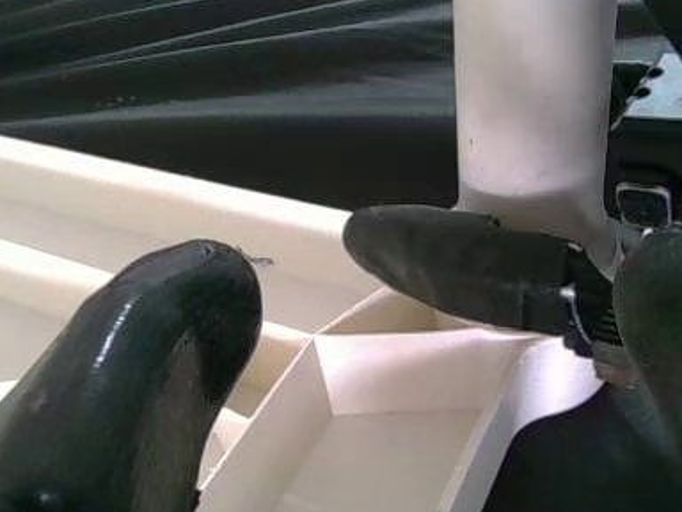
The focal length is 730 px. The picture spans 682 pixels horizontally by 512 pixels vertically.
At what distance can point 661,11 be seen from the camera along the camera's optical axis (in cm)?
12.0

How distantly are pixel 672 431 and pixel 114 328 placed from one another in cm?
6.6

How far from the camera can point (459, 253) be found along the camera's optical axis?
158 mm

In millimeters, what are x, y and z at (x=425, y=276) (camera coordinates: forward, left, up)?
(166, -20, -5)

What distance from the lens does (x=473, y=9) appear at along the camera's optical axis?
0.491 feet

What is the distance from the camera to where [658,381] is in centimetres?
8.7

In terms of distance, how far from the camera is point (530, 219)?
0.164 m

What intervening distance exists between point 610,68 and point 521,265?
0.164ft

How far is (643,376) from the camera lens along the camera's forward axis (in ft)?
0.305

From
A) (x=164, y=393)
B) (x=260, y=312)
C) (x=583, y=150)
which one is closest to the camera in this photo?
(x=164, y=393)

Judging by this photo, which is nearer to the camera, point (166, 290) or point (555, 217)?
point (166, 290)

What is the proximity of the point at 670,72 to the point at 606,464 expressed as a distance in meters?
0.111

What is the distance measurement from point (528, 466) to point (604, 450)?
0.023 m

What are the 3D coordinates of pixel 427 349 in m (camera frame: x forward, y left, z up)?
(0.196, -0.024, -0.026)

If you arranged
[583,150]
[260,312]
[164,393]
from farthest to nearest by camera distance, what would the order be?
[583,150] → [260,312] → [164,393]

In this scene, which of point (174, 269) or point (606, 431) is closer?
point (174, 269)

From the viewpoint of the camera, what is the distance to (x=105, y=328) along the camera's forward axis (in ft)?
0.227

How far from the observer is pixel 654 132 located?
0.136 m

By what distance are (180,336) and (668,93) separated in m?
0.115

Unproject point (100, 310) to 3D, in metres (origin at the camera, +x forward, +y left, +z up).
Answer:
(0.072, 0.024, -0.005)

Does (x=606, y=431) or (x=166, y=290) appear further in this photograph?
(x=606, y=431)

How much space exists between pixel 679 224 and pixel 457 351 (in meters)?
0.072

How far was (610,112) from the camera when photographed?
0.157 m
